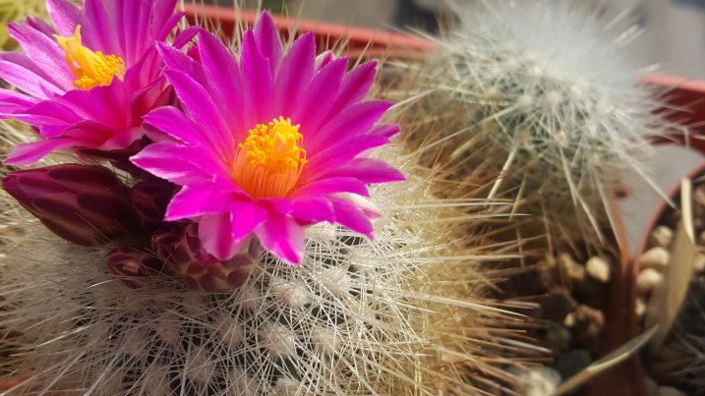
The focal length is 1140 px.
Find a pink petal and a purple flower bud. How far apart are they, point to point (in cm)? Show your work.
Pink petal: pixel (256, 83), depth ≈ 15.3 cm
Purple flower bud: pixel (75, 201), depth ≈ 15.7 cm
Difference in the image plane ≈ 3.0 cm
Depth difference = 15.7 - 15.3 = 0.4 cm
Distance = √(difference in the image plane² + depth difference²) = √(3.0² + 0.4²) = 3.0 cm
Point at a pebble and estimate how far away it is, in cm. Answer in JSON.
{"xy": [534, 384], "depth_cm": 21.5}
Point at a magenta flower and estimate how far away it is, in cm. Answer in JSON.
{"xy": [266, 141], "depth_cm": 14.9}
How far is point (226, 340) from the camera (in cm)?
16.2
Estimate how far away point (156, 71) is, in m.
0.155
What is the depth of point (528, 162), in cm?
20.7
